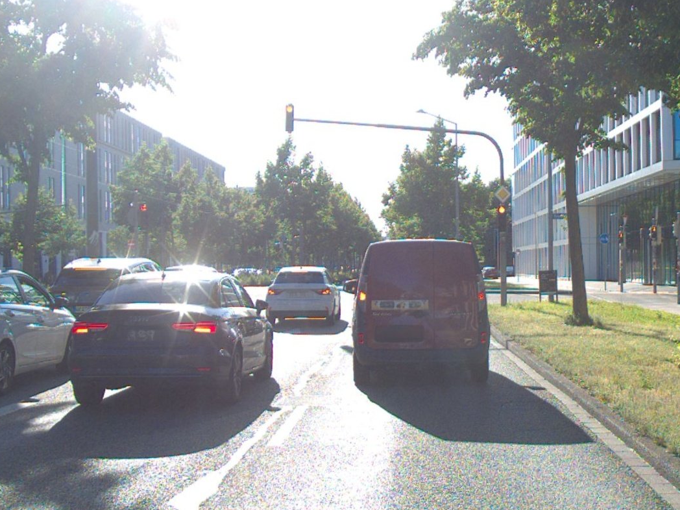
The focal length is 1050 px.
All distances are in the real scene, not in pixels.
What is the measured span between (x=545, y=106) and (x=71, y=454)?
16.9 m

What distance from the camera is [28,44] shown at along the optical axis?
22.7 m

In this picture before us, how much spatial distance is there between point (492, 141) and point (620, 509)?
91.2ft

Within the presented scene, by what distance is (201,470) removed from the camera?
319 inches

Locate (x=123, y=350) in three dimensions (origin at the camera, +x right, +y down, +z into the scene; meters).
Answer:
(-2.15, 0.92, 10.72)

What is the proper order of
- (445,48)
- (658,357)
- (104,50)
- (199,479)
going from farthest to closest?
1. (104,50)
2. (445,48)
3. (658,357)
4. (199,479)

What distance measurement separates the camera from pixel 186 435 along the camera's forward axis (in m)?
9.69

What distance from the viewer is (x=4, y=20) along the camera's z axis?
23824 mm

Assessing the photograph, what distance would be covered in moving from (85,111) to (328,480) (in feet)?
55.8

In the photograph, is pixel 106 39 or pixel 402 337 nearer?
pixel 402 337

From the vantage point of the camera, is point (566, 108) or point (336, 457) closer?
point (336, 457)

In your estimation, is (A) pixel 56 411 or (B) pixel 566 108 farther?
(B) pixel 566 108

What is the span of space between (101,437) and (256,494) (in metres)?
3.22

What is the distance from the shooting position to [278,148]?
80294 millimetres

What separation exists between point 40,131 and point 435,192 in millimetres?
55944

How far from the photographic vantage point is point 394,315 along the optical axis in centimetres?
1285

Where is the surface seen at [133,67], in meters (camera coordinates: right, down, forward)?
(-4.65, -4.04, 24.34)

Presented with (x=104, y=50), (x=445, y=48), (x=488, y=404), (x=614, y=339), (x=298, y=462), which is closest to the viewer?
(x=298, y=462)

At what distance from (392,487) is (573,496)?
4.07ft

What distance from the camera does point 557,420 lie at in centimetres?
1018

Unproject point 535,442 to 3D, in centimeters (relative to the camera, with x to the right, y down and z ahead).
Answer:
(170, 155, 898)

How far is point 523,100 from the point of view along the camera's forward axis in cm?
2474

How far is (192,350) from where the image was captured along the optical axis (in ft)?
35.2
